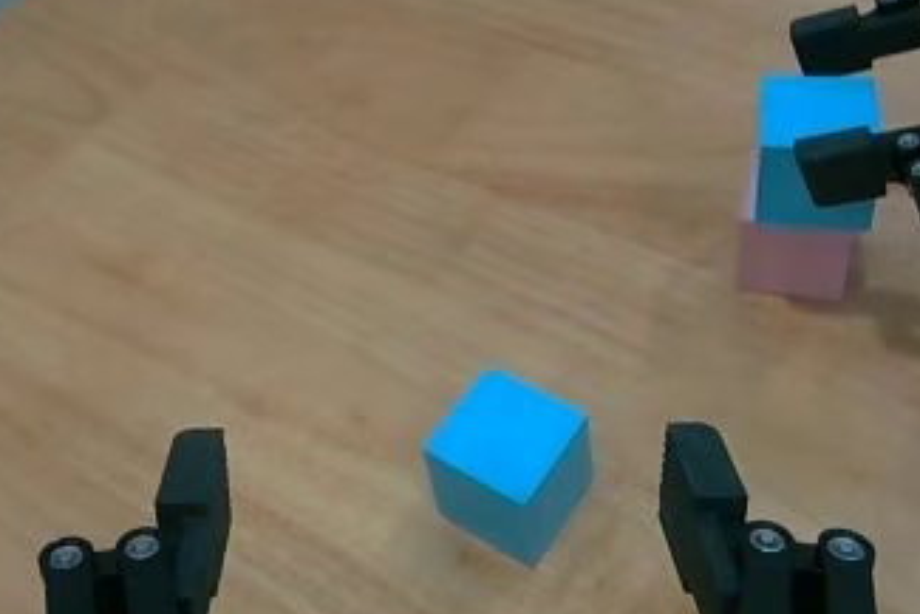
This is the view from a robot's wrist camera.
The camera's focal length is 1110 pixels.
width of the blue block located at x=510, y=454 = 4.0 centimeters.
shallower of the blue block located at x=510, y=454 and the pale pink block located at x=805, y=264 = The blue block.
